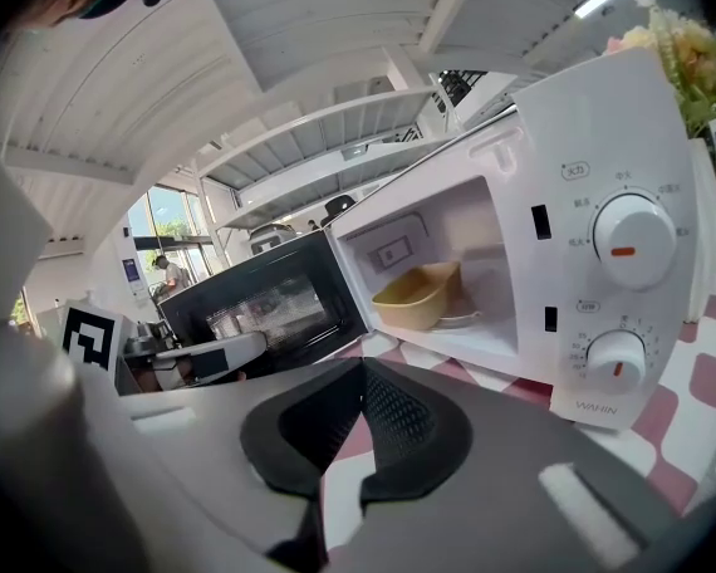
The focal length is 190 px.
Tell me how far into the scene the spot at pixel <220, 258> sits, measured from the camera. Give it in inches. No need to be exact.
44
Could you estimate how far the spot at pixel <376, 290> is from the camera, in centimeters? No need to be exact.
43
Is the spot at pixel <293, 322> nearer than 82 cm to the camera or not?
Yes
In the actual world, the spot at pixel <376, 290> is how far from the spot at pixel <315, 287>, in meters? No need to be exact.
0.14
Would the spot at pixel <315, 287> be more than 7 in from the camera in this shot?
Yes
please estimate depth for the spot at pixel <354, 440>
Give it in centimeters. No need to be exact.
20
